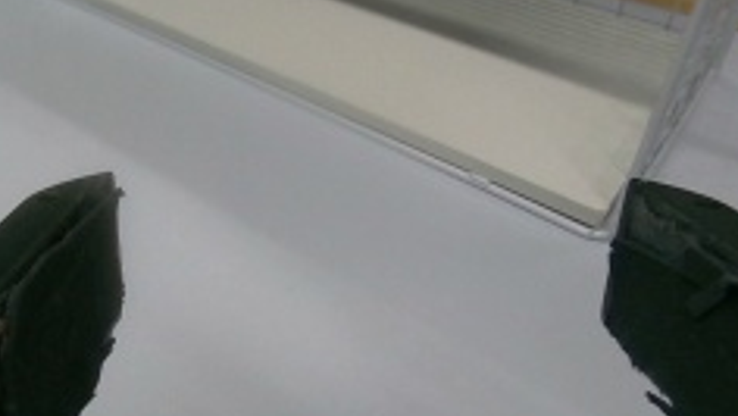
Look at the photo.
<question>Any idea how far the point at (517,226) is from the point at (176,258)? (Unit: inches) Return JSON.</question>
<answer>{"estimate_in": 5.7}</answer>
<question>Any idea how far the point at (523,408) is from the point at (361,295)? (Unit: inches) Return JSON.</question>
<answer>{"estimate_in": 2.8}</answer>
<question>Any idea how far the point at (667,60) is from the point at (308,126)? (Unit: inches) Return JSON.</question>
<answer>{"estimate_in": 7.3}</answer>
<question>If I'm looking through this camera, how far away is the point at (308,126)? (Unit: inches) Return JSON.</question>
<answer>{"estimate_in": 13.4}</answer>
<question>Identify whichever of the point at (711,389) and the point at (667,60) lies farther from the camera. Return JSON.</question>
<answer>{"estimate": "point at (667,60)"}</answer>
